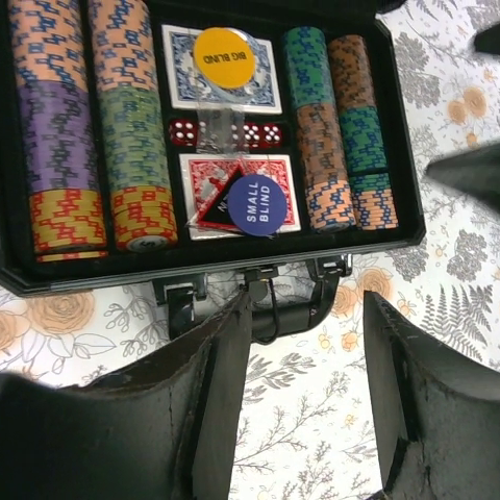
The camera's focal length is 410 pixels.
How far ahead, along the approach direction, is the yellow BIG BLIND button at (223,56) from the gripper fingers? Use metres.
0.234 metres.

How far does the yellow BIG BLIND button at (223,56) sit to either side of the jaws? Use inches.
Best guess: 2.5 inches to the left.

